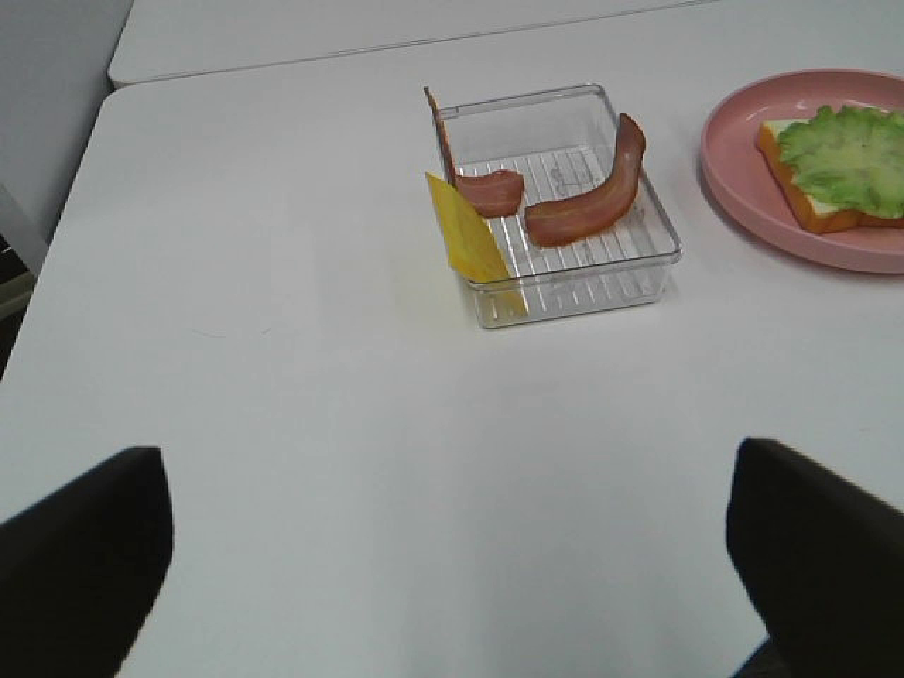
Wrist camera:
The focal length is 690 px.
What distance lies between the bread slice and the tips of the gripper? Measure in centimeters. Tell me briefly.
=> 43 centimeters, roughly.
